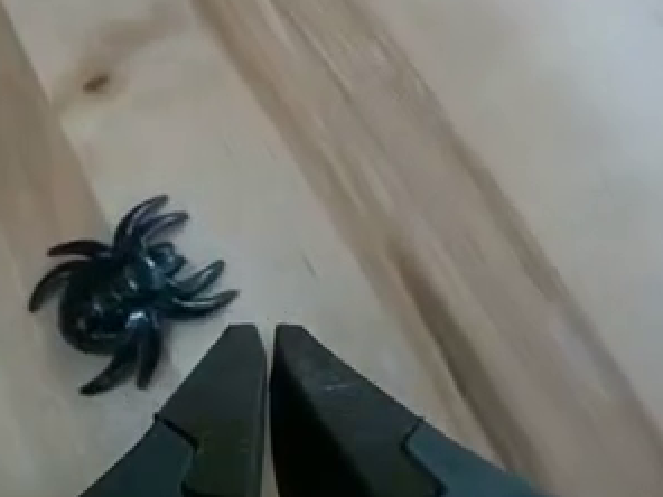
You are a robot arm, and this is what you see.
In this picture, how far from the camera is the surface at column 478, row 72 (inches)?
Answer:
5.0 inches
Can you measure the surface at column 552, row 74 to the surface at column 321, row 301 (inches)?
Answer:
2.1 inches
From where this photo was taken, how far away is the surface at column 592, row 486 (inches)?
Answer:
4.3 inches
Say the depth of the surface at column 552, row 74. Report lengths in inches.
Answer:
5.0 inches
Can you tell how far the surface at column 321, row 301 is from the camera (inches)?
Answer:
4.6 inches
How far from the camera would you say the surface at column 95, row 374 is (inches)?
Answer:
4.4 inches
